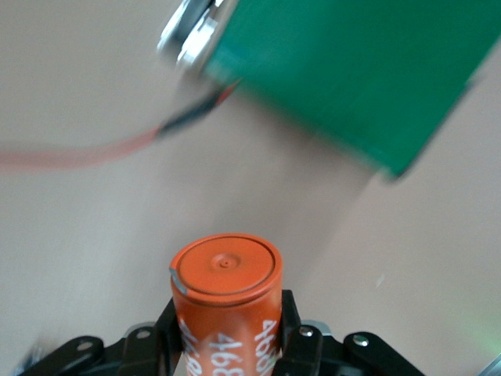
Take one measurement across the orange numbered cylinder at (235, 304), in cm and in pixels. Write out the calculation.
Real size ≈ 4.0 cm
Endpoints: (174, 304), (281, 304)
Size in the image = 281 − 174 = 107 px
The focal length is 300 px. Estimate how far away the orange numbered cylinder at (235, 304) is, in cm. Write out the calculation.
Depth = focal length × real size ÷ size in the image = 300 × 4.0 ÷ 107 = 11.2 cm
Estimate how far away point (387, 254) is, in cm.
31.5
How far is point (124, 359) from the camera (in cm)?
9.6
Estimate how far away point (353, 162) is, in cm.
27.9
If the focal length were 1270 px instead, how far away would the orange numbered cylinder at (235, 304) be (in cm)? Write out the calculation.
Depth = focal length × real size ÷ size in the image = 1270 × 4.0 ÷ 107 = 47.5 cm
